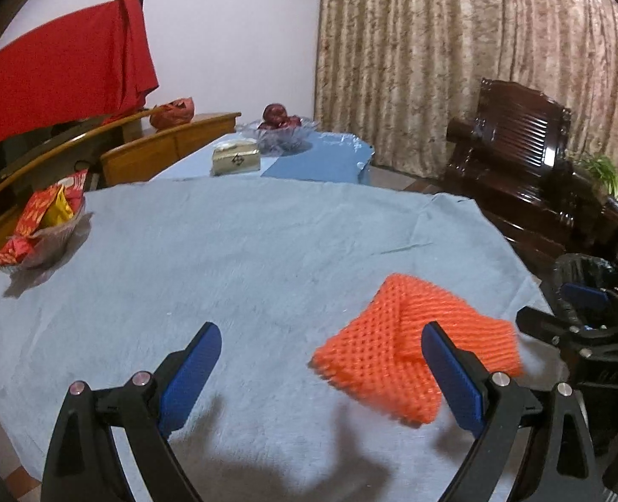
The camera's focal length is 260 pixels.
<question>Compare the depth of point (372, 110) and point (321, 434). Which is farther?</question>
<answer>Point (372, 110)</answer>
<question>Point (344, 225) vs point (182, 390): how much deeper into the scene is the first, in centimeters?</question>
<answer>About 31.9 cm</answer>
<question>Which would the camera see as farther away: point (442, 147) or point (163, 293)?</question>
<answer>Point (442, 147)</answer>
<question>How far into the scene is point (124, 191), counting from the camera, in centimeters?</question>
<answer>About 57.3 cm</answer>
